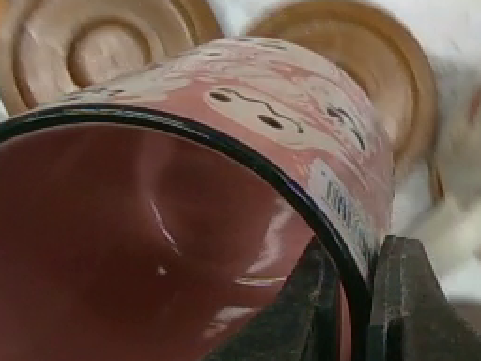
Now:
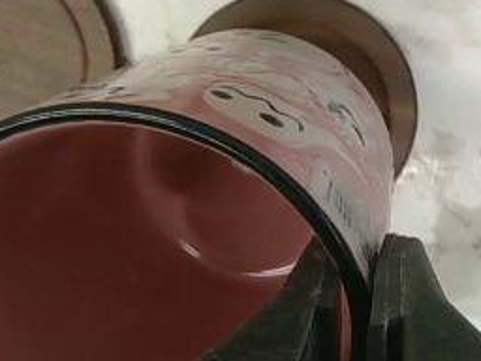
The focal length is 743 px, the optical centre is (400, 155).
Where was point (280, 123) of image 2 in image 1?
moved
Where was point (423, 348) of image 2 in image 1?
on the gripper
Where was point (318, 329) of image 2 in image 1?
on the gripper
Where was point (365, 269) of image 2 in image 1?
on the gripper
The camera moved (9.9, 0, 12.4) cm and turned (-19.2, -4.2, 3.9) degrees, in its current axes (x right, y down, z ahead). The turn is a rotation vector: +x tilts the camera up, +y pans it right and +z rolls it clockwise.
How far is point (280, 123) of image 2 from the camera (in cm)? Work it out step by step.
Match in image 1: it moved, so can't triangulate
Depth by eye ≈ 13.3 cm
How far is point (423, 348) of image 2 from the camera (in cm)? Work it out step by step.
Match in image 1: it moves with the camera, so can't triangulate
Depth by eye ≈ 8.7 cm
